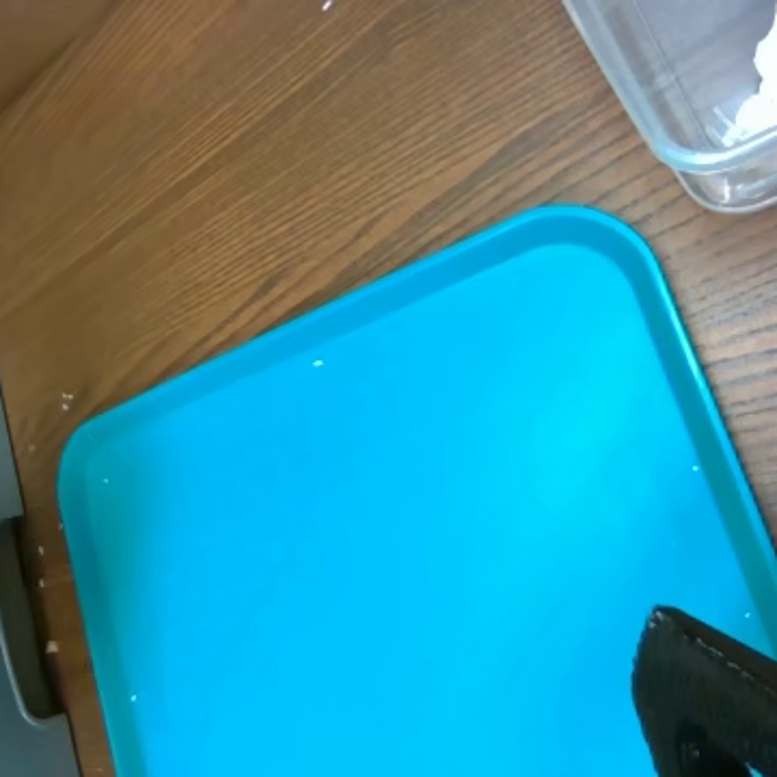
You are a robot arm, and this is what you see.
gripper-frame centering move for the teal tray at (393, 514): 1.9 in right, then 5.7 in down
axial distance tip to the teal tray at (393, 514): 9.4 in
